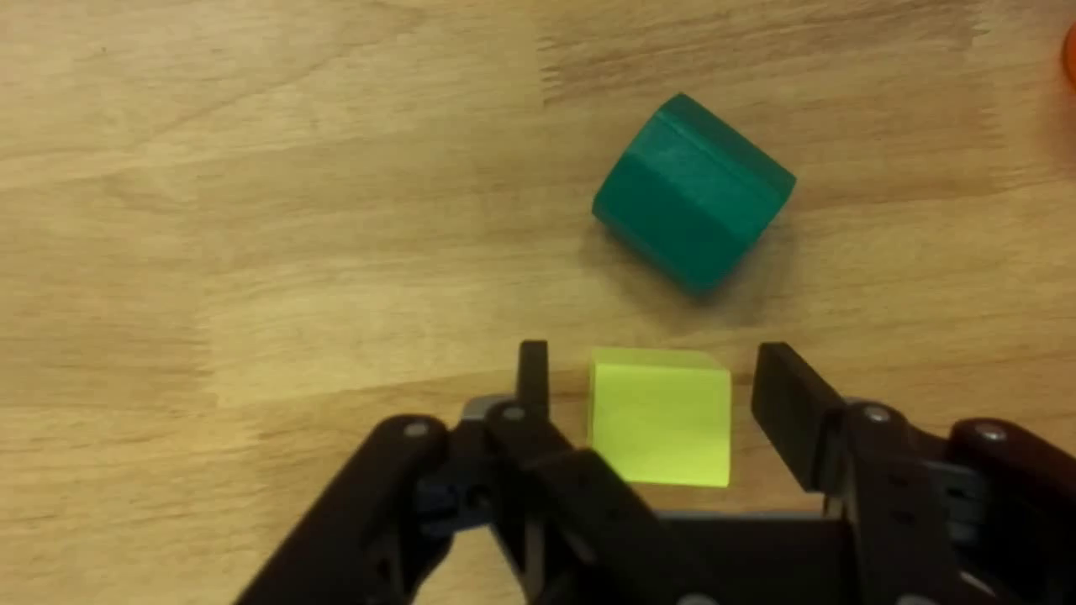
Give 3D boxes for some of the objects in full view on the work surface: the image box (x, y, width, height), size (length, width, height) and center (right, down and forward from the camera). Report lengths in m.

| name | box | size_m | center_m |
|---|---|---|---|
| green hexagonal block | [593, 94, 203, 201] | [0.037, 0.037, 0.039] | [0.039, -0.026, 0.166] |

